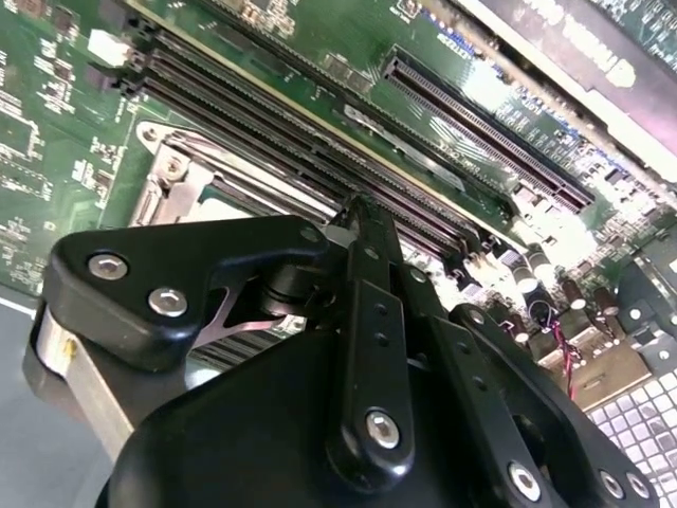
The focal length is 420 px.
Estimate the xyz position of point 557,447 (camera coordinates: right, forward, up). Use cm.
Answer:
(4.8, 8.9, -4.2)

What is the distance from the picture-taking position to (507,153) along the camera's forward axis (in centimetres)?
14.2

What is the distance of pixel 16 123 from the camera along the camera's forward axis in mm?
154

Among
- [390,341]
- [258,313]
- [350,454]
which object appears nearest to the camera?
[350,454]

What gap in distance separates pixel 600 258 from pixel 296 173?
0.133 m

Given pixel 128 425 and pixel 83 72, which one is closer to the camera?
pixel 128 425

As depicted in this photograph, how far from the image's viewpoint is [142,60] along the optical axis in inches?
4.98

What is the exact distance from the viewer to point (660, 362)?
6.51 inches

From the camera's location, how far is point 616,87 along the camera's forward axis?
0.228ft

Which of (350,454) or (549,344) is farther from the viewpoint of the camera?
(549,344)

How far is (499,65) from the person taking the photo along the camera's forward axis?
6.8 cm

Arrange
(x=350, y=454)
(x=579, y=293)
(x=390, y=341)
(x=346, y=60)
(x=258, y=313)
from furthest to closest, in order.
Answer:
(x=579, y=293)
(x=346, y=60)
(x=258, y=313)
(x=390, y=341)
(x=350, y=454)

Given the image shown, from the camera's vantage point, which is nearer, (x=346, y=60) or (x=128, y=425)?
(x=128, y=425)

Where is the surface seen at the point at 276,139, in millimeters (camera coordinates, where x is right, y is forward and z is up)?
(-22, 151, 40)

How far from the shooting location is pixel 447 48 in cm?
13.1

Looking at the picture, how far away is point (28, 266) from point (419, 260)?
0.184 meters

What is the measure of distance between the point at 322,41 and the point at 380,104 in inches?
1.08

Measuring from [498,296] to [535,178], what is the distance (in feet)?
0.220

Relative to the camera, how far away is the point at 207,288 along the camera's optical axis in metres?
0.082

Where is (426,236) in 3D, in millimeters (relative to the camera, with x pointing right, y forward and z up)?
(37, 173, 6)

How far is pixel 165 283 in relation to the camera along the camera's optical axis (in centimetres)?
7.8

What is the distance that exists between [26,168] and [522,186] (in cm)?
19.4
